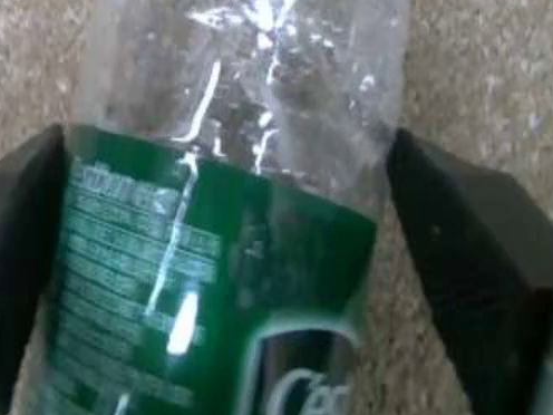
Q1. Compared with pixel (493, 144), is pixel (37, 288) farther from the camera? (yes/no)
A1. No

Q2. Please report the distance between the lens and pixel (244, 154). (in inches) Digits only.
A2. 3.9

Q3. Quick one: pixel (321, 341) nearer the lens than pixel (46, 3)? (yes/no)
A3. Yes

